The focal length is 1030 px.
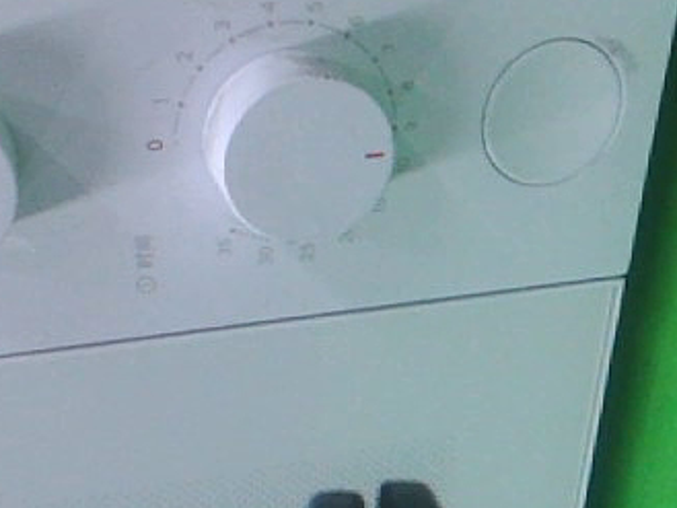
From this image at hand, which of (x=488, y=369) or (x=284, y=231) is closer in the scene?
(x=284, y=231)

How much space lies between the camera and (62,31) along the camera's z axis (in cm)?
19.7

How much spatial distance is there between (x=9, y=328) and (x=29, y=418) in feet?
0.08

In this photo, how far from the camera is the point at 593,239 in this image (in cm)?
25.1

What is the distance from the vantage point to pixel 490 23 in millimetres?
218

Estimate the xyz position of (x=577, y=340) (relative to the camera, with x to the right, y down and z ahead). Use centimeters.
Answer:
(6.2, 2.2, 26.4)

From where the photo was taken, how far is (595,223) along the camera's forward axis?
9.79 inches

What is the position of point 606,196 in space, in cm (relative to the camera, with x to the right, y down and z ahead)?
(6.4, -1.4, 24.6)

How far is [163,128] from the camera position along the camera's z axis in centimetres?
20.9

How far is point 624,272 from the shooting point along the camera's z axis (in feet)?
0.85

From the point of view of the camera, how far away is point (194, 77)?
0.21 meters

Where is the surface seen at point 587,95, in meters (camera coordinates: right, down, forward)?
(0.056, -0.035, 0.232)

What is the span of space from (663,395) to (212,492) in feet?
0.40

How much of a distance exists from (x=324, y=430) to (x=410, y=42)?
99 millimetres

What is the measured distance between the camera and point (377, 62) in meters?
0.21

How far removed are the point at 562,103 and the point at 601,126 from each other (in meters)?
0.01

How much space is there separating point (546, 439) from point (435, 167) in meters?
0.09

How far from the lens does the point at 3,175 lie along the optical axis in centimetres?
19.1

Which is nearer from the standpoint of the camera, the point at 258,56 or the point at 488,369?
the point at 258,56
